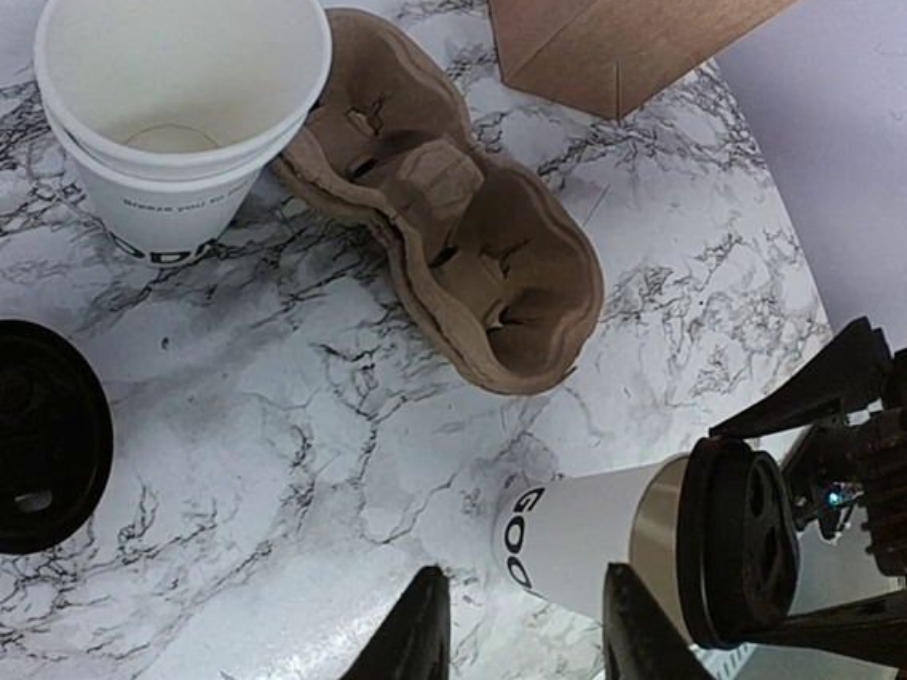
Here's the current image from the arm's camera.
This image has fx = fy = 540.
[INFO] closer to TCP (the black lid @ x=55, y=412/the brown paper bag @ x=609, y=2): The black lid
